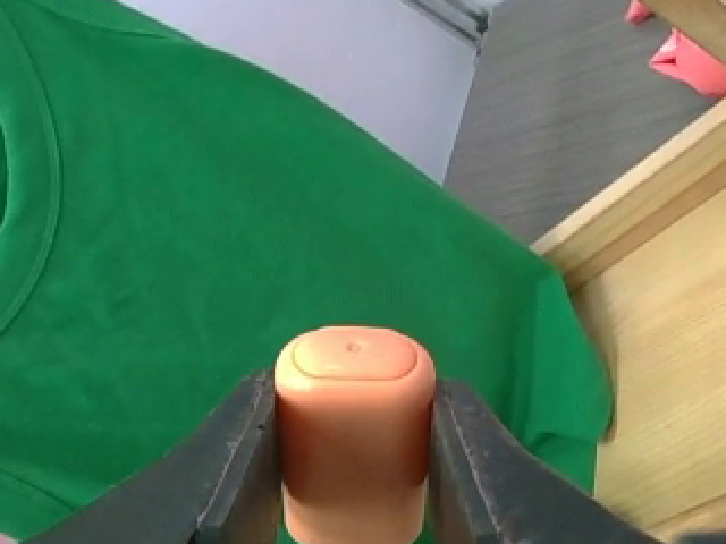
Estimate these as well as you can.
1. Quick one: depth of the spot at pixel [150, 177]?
0.432 m
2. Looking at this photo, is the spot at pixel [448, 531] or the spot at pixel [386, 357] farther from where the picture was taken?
the spot at pixel [386, 357]
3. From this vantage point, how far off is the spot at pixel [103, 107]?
0.424 m
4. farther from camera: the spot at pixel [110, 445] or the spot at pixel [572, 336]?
the spot at pixel [572, 336]
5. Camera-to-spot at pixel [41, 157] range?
0.405 m
